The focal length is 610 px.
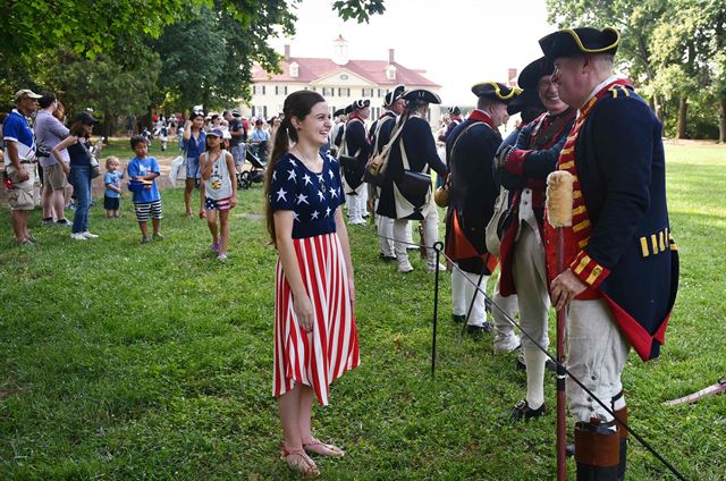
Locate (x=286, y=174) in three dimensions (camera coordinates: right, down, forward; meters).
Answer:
(-0.41, -0.36, 3.29)

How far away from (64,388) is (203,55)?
27.0 meters

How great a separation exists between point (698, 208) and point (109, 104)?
77.0 ft

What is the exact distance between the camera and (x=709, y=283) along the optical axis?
24.1ft

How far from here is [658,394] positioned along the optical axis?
443 centimetres

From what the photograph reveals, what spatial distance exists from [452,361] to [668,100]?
5283 centimetres

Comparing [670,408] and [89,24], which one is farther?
[89,24]

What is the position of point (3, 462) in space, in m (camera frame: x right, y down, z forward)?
(-2.12, 1.31, 3.62)

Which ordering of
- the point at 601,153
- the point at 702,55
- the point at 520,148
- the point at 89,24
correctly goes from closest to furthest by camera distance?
the point at 601,153
the point at 520,148
the point at 89,24
the point at 702,55

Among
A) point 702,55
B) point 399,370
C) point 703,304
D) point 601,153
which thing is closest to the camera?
point 601,153

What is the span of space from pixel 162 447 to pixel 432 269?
196 inches

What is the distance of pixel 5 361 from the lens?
5129mm

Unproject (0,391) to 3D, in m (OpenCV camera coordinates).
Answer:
(-2.73, 1.14, 4.63)

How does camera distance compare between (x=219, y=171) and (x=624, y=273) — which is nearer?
(x=624, y=273)

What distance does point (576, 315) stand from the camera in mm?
2906

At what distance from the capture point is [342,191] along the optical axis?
145 inches

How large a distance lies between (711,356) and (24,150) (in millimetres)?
9380

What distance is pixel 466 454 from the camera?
12.4 ft

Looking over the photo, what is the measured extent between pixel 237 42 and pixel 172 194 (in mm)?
19114

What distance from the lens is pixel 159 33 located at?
9180mm

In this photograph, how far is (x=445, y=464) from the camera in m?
3.66

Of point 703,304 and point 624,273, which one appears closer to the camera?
point 624,273

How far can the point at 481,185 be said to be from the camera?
17.3ft
